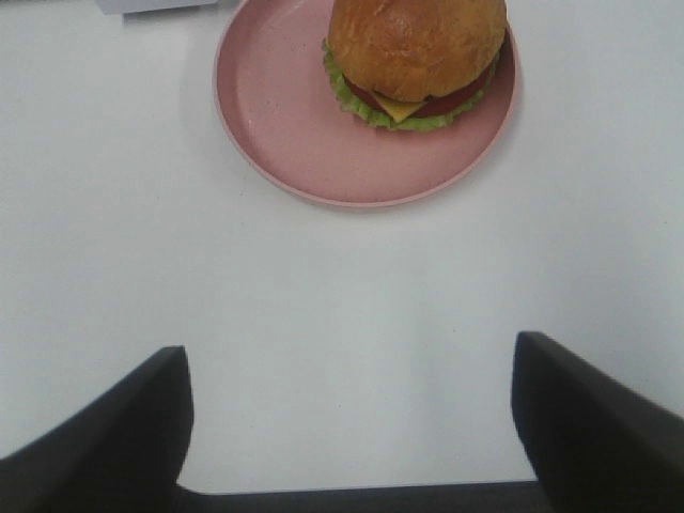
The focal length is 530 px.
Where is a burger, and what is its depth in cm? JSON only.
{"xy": [409, 63], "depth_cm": 29.8}
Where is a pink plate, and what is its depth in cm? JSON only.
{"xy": [285, 122], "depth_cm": 37.9}
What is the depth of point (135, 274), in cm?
36.0
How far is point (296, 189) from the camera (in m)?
0.341
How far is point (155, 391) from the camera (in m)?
0.100
